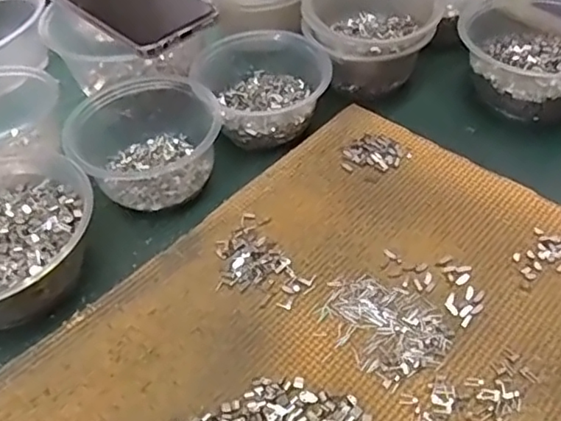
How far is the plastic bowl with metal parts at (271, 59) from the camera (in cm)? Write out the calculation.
Opposite edges: (189, 75), (332, 75)
True size ~ 12.3 cm
Size in pixels = 332 - 189 = 143 px
Focal length ~ 580 px
Depth = focal length * true size / size in pixels = 580 * 12.3 / 143 = 49.9 cm
